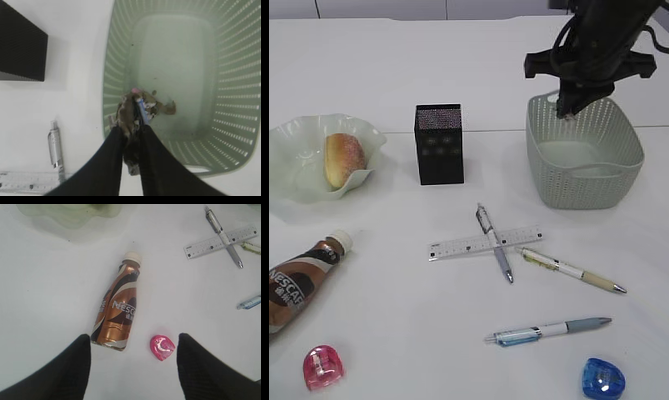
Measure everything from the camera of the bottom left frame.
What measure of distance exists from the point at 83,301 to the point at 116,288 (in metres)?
0.072

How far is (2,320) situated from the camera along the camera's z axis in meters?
0.323

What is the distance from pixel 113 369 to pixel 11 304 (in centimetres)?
19.8

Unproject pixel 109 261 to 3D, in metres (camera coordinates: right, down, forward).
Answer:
(-0.039, -0.063, 0.371)

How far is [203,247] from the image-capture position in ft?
1.328

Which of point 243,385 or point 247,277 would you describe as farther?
point 247,277

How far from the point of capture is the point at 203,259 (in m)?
0.405

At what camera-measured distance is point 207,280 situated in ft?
1.309

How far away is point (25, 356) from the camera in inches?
12.60

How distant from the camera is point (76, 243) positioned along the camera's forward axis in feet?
1.200

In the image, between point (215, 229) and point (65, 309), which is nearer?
point (65, 309)

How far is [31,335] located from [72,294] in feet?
0.302

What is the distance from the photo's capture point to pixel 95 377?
33.3 centimetres

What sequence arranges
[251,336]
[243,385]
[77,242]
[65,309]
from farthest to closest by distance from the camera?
[251,336] → [77,242] → [65,309] → [243,385]

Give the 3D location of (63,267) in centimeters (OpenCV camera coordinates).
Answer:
(-11.9, -4.9, 35.5)

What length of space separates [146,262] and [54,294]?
0.577ft

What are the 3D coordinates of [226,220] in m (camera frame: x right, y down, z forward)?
(0.203, -0.158, 0.430)

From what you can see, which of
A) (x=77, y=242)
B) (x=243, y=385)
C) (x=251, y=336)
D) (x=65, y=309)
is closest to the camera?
(x=243, y=385)

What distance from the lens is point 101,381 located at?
33.3 centimetres

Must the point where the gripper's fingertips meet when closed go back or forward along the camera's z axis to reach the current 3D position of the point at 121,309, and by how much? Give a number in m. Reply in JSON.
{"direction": "forward", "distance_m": 0.182}

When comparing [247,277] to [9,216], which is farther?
[247,277]

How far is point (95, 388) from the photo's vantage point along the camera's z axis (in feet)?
1.083

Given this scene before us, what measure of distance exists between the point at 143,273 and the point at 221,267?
0.537 feet

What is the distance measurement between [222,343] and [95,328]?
9.57 inches

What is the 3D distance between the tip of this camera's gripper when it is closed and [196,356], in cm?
4.1

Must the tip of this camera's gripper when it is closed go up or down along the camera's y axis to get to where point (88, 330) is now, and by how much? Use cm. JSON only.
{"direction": "down", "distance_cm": 2.8}

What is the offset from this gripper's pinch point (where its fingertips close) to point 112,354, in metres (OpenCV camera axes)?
(-0.034, 0.069, 0.223)
